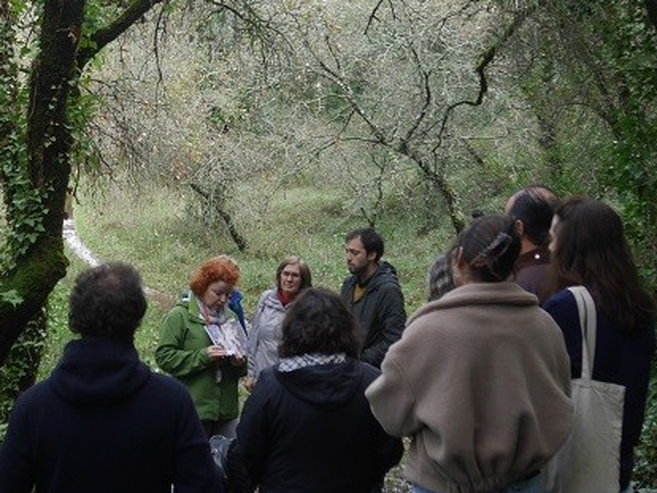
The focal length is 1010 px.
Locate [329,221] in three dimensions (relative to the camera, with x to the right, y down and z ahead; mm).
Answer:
(-5, -530, 20664)

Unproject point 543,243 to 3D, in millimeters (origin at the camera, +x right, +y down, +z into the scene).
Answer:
(935, -24, 4623)

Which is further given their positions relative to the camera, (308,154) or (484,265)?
(308,154)

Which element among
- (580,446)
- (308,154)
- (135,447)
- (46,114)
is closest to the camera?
(135,447)

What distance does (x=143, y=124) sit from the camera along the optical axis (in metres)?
11.6

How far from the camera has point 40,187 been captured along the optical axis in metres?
6.11

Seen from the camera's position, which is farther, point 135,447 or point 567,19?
point 567,19

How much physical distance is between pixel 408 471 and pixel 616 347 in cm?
88

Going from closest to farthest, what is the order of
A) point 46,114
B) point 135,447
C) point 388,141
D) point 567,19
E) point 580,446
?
point 135,447 < point 580,446 < point 46,114 < point 567,19 < point 388,141

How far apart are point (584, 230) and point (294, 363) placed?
1153mm

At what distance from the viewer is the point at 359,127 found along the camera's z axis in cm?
1749

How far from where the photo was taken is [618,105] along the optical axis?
8762 millimetres

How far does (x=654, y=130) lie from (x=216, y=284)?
4.09 m

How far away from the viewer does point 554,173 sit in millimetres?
11234

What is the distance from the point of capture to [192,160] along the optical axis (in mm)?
16247

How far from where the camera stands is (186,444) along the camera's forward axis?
118 inches

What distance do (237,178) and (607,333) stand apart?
14.6 metres

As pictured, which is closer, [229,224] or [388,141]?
[388,141]

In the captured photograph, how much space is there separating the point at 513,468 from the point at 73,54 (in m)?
3.94

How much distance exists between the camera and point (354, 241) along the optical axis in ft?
20.0

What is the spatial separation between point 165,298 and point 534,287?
42.3ft

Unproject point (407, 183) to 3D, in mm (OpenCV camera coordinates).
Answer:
(1343, -1124, 17849)

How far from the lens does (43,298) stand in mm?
6162
